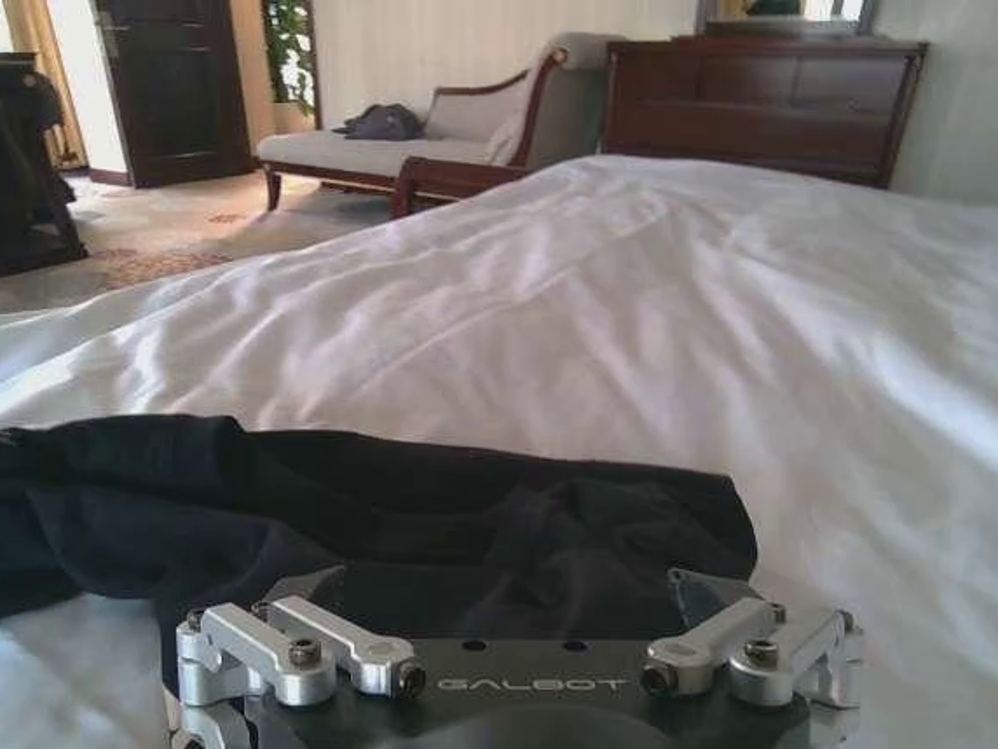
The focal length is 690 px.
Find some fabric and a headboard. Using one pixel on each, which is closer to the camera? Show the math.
Fabric: pixel (819, 341), depth ≈ 60.6 cm
Headboard: pixel (815, 105), depth ≈ 251.5 cm
Depths: 60.6 < 251.5
Closer to the camera: fabric
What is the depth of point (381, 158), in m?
3.38
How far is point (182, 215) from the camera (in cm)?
377.0
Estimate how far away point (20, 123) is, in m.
2.85
